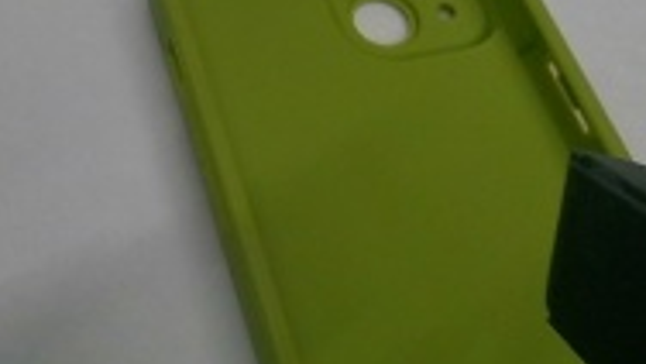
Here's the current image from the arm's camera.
Question: Find the distance between the spot at (297, 242) and the camera.
Answer: 14.3 cm.

Question: From this vantage point, how far off is the spot at (331, 334)?
Answer: 13.7 cm.

Question: Let me know the depth of the case at (396, 252).
Answer: 14.9 cm.

Question: Between the spot at (101, 341) and the spot at (451, 200), what's closest to the camera?
Answer: The spot at (101, 341).

